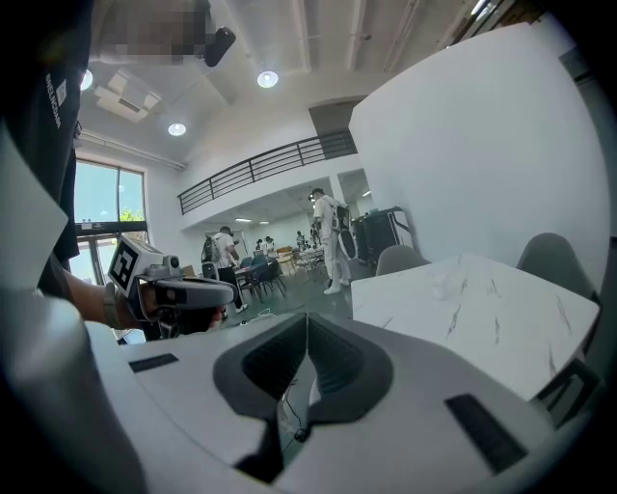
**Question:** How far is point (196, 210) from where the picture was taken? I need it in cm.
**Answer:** 405.8 cm.

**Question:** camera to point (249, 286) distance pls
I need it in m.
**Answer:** 2.777 m.

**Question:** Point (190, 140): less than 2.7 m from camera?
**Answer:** No.

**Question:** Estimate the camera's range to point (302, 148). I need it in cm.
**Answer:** 374.4 cm.

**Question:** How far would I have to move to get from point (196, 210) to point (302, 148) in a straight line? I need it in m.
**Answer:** 3.925 m.

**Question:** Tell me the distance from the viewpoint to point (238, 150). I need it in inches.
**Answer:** 149.7 in.

